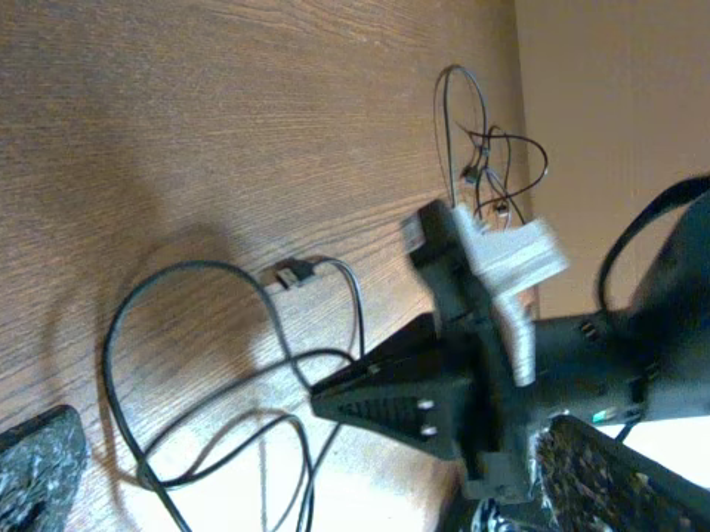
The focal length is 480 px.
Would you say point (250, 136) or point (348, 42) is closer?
point (250, 136)

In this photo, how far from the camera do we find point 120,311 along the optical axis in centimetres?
19.7

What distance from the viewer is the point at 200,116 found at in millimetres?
237

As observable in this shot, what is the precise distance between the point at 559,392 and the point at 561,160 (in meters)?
0.814

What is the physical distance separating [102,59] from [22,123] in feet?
0.153

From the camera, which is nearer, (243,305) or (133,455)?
(133,455)

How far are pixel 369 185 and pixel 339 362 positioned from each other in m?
0.144

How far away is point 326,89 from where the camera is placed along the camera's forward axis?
34.0 cm

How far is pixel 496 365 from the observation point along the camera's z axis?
21.2 centimetres

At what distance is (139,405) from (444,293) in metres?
0.140

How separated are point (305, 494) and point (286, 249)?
0.160 metres

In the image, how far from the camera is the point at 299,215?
308 mm

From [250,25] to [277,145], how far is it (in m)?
0.069

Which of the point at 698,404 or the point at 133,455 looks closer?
the point at 133,455

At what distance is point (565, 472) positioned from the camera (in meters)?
0.092

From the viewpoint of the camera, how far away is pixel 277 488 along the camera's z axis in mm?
283

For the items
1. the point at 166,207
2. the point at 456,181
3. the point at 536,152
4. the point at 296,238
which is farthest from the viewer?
the point at 536,152

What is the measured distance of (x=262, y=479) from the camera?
273 millimetres

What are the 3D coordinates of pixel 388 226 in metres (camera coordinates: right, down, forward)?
(0.028, -0.034, 0.421)

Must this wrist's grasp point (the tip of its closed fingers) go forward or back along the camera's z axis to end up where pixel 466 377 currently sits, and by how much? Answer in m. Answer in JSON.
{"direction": "forward", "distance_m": 0.122}

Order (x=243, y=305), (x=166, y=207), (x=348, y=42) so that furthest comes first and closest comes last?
(x=348, y=42), (x=243, y=305), (x=166, y=207)

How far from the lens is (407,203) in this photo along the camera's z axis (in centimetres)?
45.6

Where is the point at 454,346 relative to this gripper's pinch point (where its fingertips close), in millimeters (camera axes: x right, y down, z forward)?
(52, 3, 126)

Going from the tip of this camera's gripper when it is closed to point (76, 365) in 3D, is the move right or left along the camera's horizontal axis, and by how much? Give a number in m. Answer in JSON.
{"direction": "left", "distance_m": 0.101}

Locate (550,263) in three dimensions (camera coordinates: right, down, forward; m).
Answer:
(0.078, -0.001, 0.197)

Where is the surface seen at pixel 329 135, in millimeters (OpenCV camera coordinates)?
(-19, -93, 342)

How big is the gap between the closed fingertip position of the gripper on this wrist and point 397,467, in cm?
36.4
